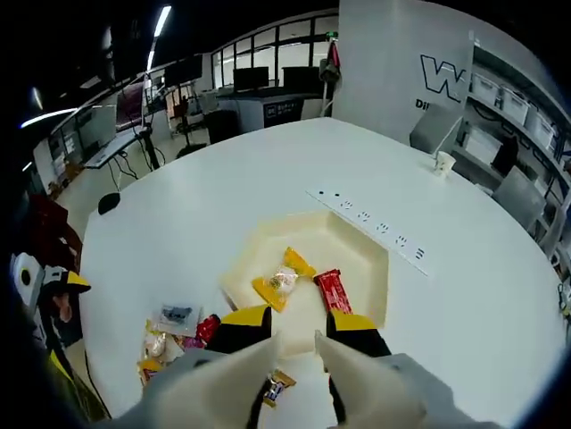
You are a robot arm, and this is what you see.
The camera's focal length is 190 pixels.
Distance of the white power strip at (370, 219) from the lens in centimeters? Use a full sentence.
Measured from the camera, the white power strip at (370, 219) is 32.9cm away.

Taking the yellow-wrapped candy at (284, 281) as the closer one, how much farther is the point at (300, 151) in centimeters? Use a full sentence.
Behind the yellow-wrapped candy at (284, 281), at a greater camera distance, sits the point at (300, 151), by 31.7cm.

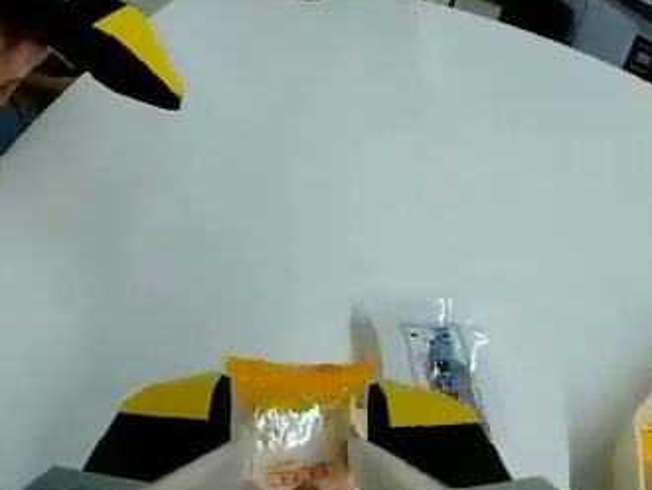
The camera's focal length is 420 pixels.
Distance of the point at (526, 202) from the lens in centimeters? Use a full sentence.
Measured from the camera, the point at (526, 202) is 24.2cm away.

Taking the point at (328, 461) as the closer one, how much farther is the white table at (427, 151) in centimeters? Use a full sentence.
Behind the point at (328, 461), at a greater camera distance, sits the white table at (427, 151), by 13.9cm.

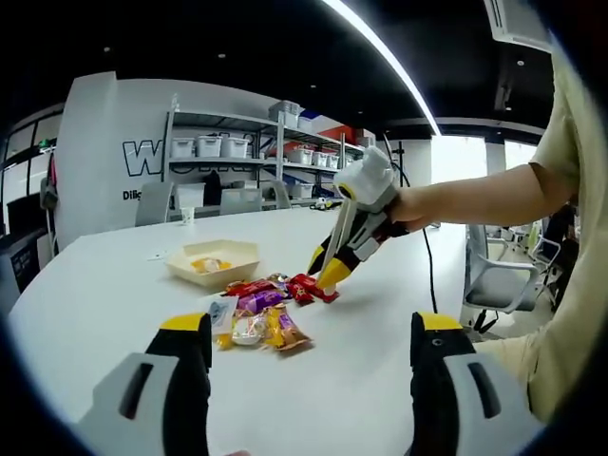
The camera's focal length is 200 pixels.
Distance of the point at (430, 101) from the lens in centimeters? Use a full sentence.
Measured from the camera, the point at (430, 101) is 297.6cm away.

Taking the point at (346, 370) as the closer one, how much farther is the point at (178, 123) in centimeters? Use a full sentence.
Behind the point at (346, 370), at a greater camera distance, sits the point at (178, 123), by 175.0cm.

